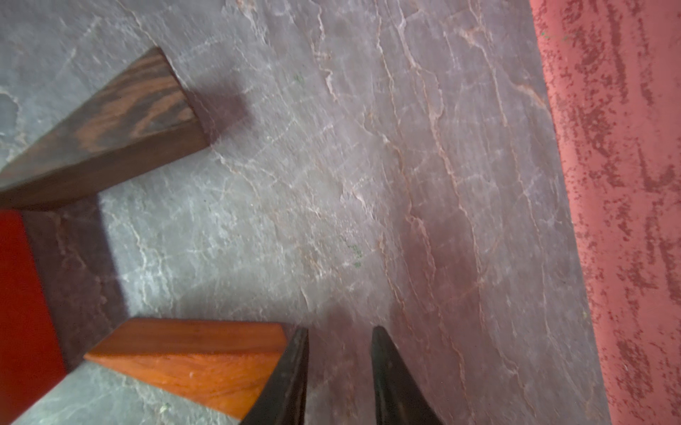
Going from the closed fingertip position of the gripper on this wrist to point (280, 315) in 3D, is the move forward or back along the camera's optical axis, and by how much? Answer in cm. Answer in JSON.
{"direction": "forward", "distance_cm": 1.9}

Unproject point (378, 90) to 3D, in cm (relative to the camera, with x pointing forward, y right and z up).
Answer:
(14.4, 2.6, 6.6)

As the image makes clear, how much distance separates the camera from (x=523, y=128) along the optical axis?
19.3 centimetres

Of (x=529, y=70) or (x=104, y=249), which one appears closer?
(x=104, y=249)

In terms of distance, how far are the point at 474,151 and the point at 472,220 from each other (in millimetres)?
47

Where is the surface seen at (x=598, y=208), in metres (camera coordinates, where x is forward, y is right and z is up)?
(0.216, 0.238, 0.000)

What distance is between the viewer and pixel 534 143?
0.648 feet

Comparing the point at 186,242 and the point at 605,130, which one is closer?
the point at 186,242

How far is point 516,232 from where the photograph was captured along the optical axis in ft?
0.597

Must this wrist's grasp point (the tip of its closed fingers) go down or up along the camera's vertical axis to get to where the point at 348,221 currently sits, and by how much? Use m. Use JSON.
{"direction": "up", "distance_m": 0.043}

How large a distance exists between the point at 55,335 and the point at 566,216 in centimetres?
32.6

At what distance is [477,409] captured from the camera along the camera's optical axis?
6.14 inches

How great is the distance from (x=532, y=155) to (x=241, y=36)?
225mm

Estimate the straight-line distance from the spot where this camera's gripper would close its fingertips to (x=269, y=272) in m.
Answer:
0.044

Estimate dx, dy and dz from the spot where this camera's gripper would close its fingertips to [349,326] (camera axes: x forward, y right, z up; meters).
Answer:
(0.032, 0.007, -0.008)

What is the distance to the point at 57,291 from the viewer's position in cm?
8.6

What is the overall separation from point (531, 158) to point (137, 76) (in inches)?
9.95

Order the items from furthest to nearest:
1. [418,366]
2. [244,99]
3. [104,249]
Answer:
[418,366], [244,99], [104,249]

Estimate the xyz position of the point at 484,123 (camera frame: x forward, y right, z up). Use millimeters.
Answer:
(177, 110, 58)

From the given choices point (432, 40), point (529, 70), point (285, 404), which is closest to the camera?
point (285, 404)

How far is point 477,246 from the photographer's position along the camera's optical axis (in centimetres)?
16.6

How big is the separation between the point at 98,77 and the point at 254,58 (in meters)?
0.063

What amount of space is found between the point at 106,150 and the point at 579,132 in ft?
1.087

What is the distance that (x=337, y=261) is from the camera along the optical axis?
127 millimetres

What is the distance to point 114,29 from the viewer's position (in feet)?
0.321

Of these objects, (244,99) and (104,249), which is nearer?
(104,249)

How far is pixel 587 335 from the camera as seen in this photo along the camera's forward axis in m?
0.207
